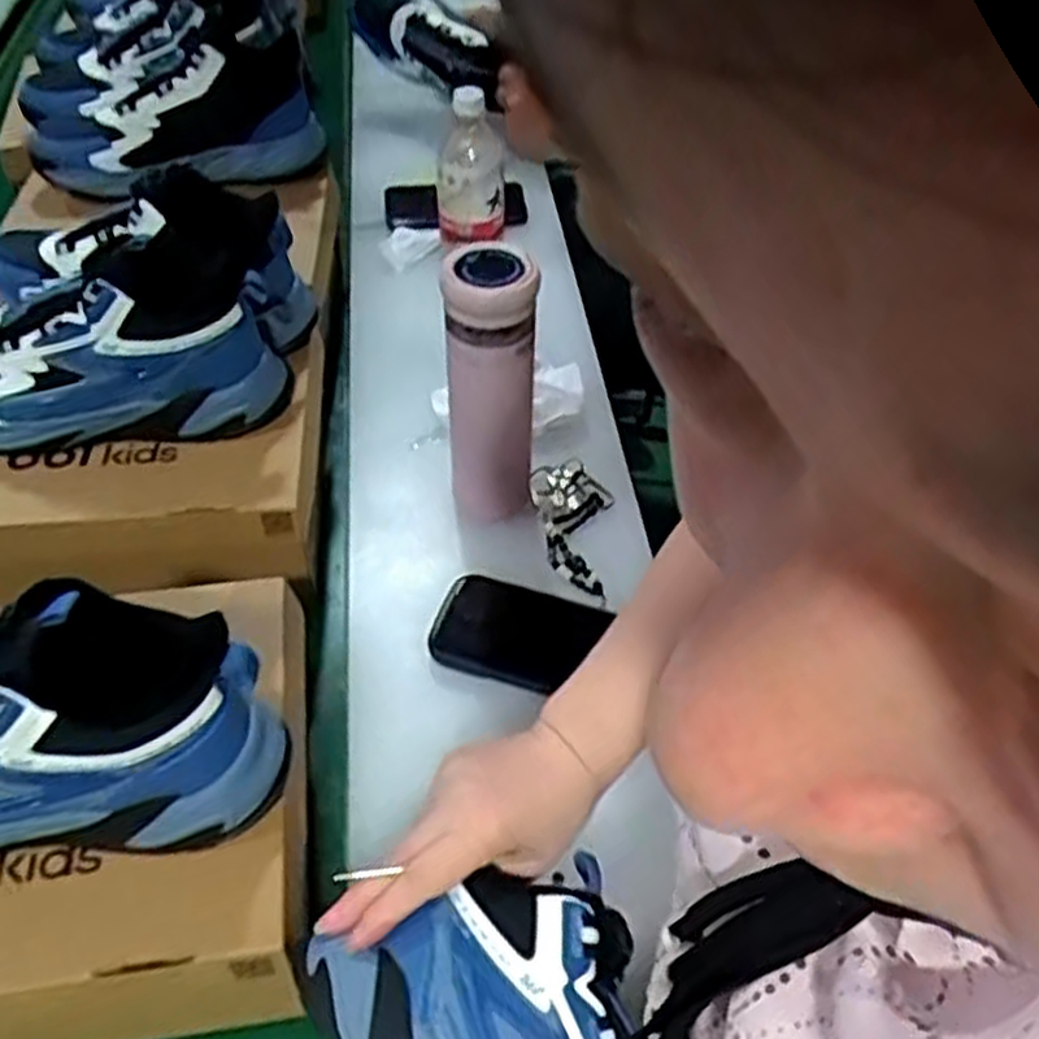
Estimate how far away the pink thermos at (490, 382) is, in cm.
74.1
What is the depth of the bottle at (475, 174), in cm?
100.8
